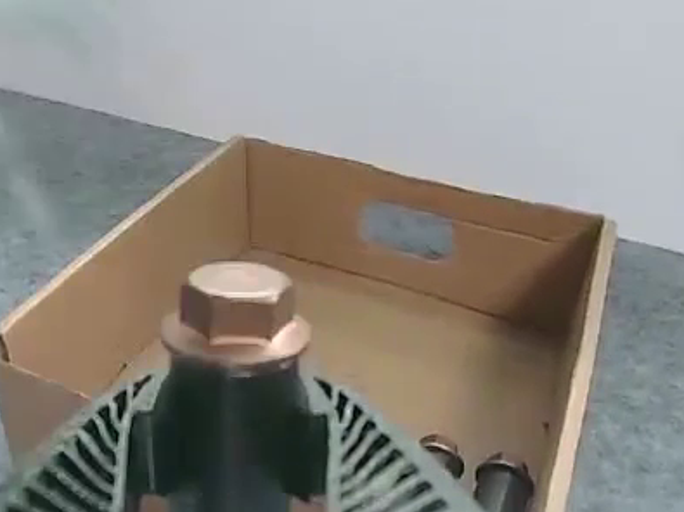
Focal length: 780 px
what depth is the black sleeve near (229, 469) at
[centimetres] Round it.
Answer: 11 cm
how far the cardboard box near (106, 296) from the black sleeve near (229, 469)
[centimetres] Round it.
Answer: 20 cm
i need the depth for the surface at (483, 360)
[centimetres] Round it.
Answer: 37 cm
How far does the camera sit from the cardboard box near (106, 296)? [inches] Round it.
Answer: 12 in
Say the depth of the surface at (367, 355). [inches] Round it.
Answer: 14 in
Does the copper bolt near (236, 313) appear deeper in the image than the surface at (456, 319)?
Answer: no
